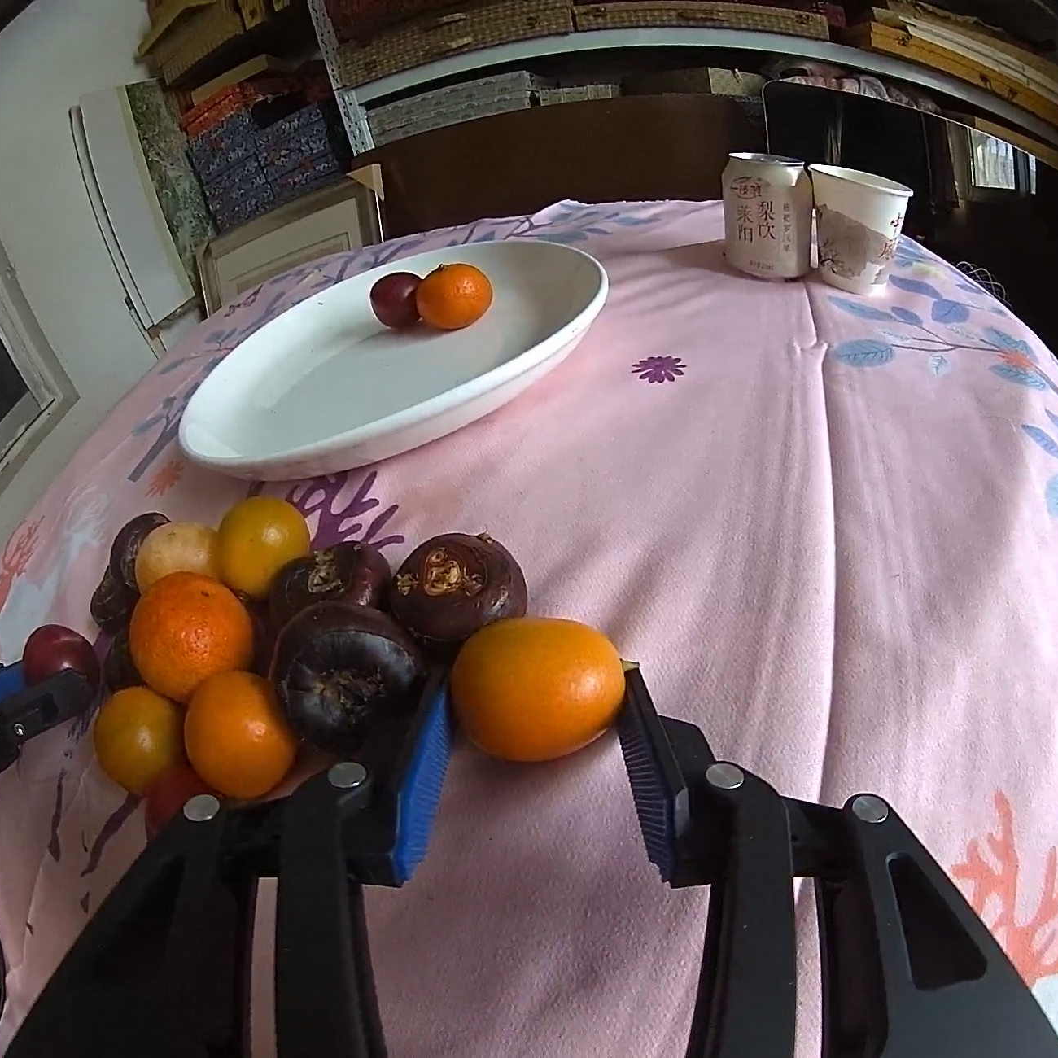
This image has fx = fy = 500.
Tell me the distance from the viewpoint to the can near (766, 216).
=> Approximately 249 mm.
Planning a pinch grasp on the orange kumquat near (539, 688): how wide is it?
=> It's about 40 mm across.
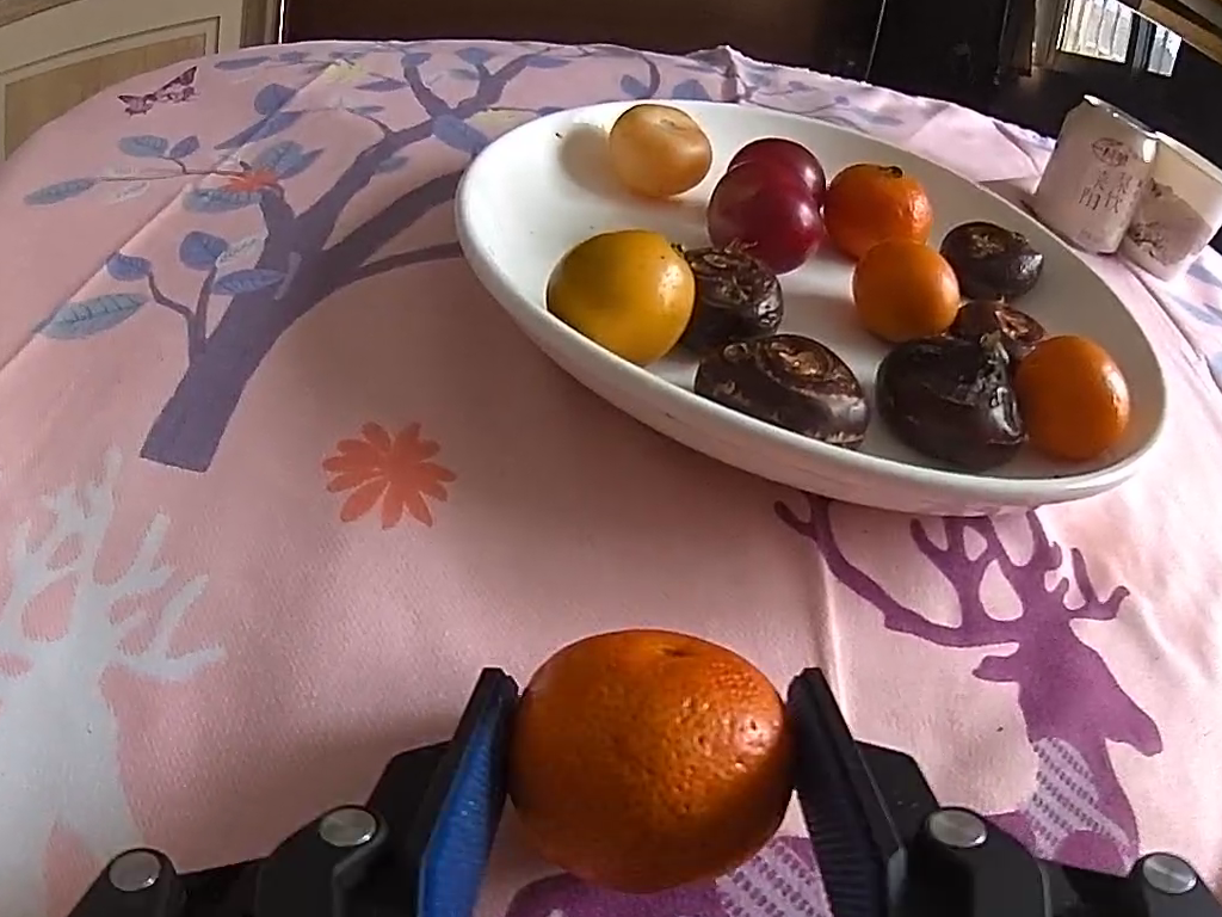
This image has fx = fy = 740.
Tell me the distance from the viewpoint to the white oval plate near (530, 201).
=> Approximately 247 mm.
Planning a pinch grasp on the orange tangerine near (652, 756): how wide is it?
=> It's about 43 mm across.
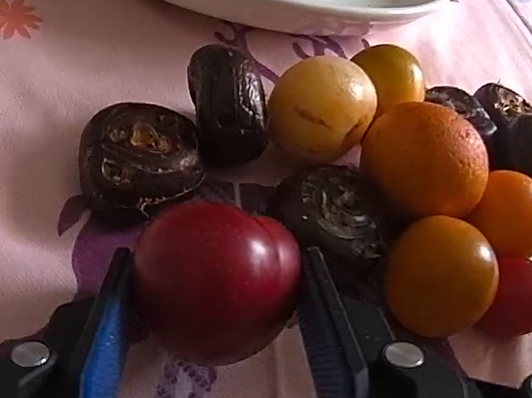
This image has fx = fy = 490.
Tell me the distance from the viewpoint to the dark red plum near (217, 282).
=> Approximately 97 mm.
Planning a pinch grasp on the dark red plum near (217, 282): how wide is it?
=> It's about 36 mm across.
